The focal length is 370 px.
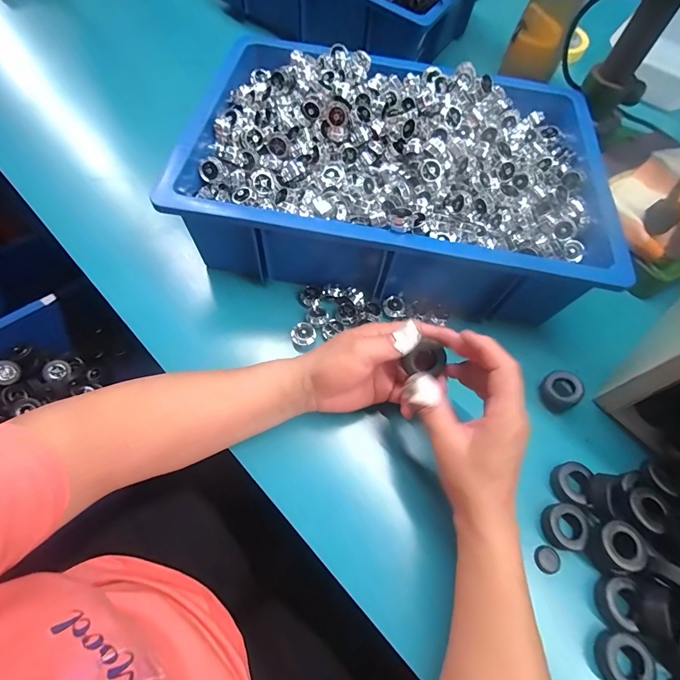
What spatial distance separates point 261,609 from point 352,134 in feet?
1.95

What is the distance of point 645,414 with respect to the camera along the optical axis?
15.16 inches

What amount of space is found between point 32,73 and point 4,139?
0.25m

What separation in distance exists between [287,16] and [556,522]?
0.90 m

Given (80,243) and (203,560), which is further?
(80,243)

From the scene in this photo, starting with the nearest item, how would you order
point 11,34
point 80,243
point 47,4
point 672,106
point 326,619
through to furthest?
point 326,619
point 672,106
point 47,4
point 11,34
point 80,243

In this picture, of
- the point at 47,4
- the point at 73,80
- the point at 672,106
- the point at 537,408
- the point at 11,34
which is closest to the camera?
the point at 537,408

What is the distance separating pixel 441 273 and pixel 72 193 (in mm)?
1638

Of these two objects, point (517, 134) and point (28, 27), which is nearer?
point (517, 134)

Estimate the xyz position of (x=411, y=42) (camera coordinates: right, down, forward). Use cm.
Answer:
(11.5, -48.1, 60.1)

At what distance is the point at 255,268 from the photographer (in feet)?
1.36

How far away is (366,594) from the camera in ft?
1.02

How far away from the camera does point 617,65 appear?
493mm

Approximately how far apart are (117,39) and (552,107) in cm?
128.0

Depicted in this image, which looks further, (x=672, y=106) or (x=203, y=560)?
(x=672, y=106)

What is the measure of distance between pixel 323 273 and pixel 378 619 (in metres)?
0.34

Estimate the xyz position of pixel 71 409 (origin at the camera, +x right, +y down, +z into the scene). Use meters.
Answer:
(-0.211, 0.055, 0.292)

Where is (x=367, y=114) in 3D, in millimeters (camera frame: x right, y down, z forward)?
(32, -258, 426)

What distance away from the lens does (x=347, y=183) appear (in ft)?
1.36

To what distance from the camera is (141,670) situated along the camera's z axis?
0.812 feet

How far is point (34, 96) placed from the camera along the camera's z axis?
1.35 meters

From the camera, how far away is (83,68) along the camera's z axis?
1.24 metres

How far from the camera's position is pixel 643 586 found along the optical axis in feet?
1.01
